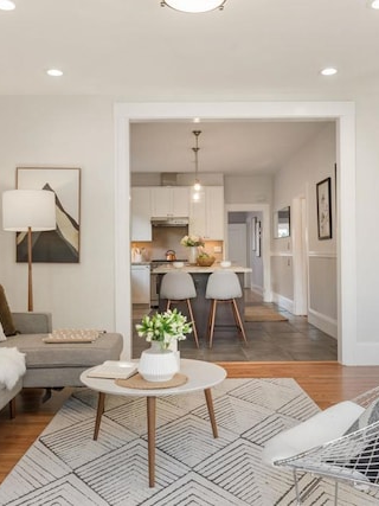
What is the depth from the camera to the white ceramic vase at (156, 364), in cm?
234.4
